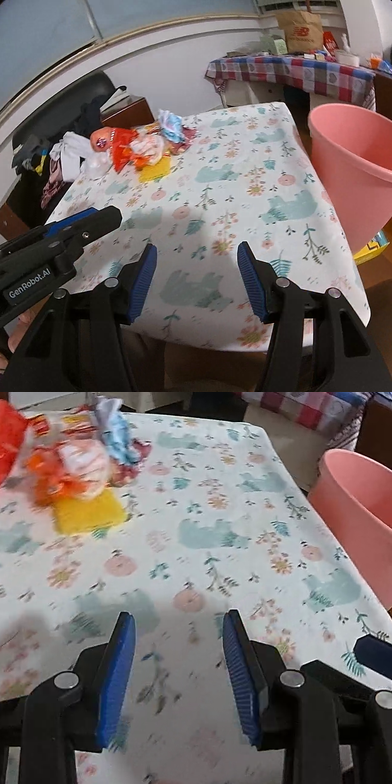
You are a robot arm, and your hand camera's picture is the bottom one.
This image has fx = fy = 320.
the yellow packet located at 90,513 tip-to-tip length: 5.9 centimeters.
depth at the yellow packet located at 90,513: 25.7 centimeters.
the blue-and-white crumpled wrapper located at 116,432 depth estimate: 28.4 centimeters.
